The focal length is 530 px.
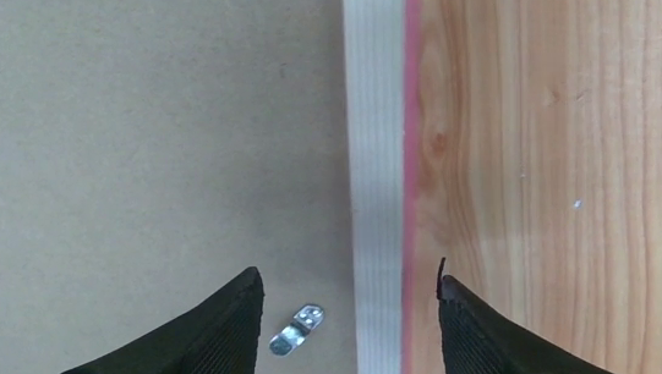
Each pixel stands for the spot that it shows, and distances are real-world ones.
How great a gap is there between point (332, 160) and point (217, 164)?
0.037 m

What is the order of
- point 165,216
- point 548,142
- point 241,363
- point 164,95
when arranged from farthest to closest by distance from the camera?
point 165,216, point 164,95, point 548,142, point 241,363

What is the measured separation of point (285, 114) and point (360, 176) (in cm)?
2.8

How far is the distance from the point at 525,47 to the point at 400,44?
0.100 feet

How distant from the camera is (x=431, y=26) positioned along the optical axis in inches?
5.25

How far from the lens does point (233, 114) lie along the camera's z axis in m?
0.156

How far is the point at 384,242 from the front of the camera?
0.160 meters

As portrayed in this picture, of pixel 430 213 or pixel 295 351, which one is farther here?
pixel 295 351

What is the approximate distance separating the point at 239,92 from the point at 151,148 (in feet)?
0.127

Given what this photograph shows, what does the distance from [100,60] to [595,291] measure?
162 millimetres

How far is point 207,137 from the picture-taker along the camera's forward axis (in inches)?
6.37

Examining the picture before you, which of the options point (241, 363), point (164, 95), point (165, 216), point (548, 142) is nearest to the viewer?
point (241, 363)

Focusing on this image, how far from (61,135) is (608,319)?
0.600 ft

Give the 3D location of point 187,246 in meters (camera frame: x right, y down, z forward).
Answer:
(-0.049, 0.021, 0.183)

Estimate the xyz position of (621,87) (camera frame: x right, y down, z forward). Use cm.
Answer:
(7.1, -2.4, 12.7)

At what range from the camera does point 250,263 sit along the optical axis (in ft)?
0.583

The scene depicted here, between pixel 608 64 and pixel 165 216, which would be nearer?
pixel 608 64

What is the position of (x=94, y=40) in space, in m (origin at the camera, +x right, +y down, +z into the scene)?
(-0.069, -0.042, 0.158)

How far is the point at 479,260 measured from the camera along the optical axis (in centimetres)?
15.8

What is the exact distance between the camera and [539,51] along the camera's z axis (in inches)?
5.07

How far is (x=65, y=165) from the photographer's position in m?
0.182

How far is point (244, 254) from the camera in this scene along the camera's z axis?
0.581 feet

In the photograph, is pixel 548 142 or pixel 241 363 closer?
pixel 241 363
